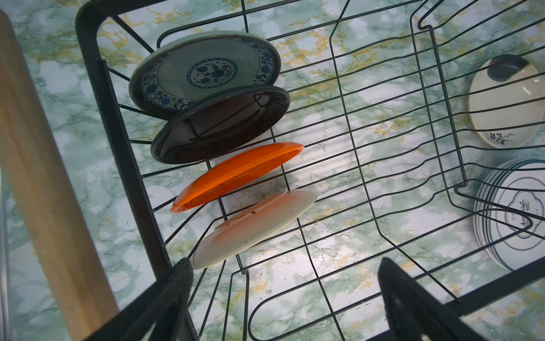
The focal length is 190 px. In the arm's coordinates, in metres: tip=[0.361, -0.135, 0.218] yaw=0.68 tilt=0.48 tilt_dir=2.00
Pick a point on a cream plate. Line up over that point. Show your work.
Cream plate: pixel (256, 227)
Where the gripper would land: (272, 223)
Offset right in the image ≈ -0.013 m
Offset up in the image ≈ -0.005 m
Image right, in the arm's axes = (cos(yaw), sin(yaw)) = (cos(0.68), sin(0.68)) = (0.778, 0.629)
Image up, in the arm's axes = (-sin(yaw), cos(yaw)) = (-0.629, 0.778)
Move = offset right · image right + offset up · image up = -0.013 · (0.778, 0.629) + (-0.005) · (-0.629, 0.778) = (-0.007, -0.012) m
New position = tip + move = (0.361, -0.135) + (-0.007, -0.012) = (0.354, -0.147) m
Length of the move = √((-0.007)² + (-0.012)²) = 0.014 m
Lined up already (within 0.02 m)? 0.014 < 0.02, so yes
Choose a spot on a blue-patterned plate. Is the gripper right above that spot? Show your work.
Blue-patterned plate: pixel (206, 74)
Where the gripper would land: (272, 223)
Offset right in the image ≈ -0.064 m
Offset up in the image ≈ 0.132 m
Image right, in the arm's axes = (cos(yaw), sin(yaw)) = (cos(0.68), sin(0.68)) = (0.778, 0.629)
Image up, in the arm's axes = (-sin(yaw), cos(yaw)) = (-0.629, 0.778)
Move = offset right · image right + offset up · image up = -0.064 · (0.778, 0.629) + 0.132 · (-0.629, 0.778) = (-0.133, 0.062) m
New position = tip + move = (0.361, -0.135) + (-0.133, 0.062) = (0.228, -0.073) m
Length of the move = √((-0.133)² + 0.062²) = 0.147 m
Lined up (within 0.02 m)? 0.147 ≥ 0.02, so no
